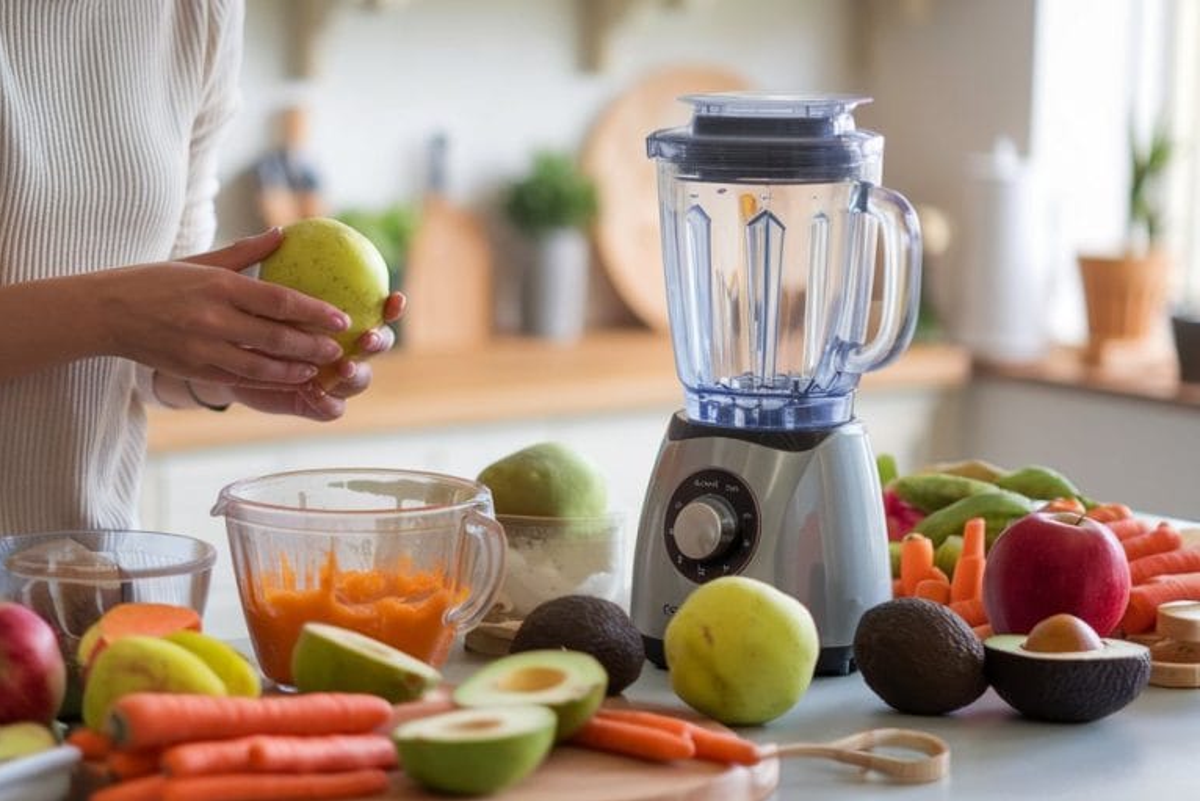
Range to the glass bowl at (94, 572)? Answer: 185 cm
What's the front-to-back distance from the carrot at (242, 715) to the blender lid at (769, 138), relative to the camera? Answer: 34 cm
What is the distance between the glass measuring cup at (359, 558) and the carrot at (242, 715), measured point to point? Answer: 22 cm
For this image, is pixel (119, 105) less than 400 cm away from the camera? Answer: Yes
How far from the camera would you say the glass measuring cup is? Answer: 191 cm
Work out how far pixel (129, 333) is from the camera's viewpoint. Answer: 201 cm
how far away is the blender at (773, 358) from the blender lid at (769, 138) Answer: 23 cm
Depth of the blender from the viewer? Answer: 224 cm
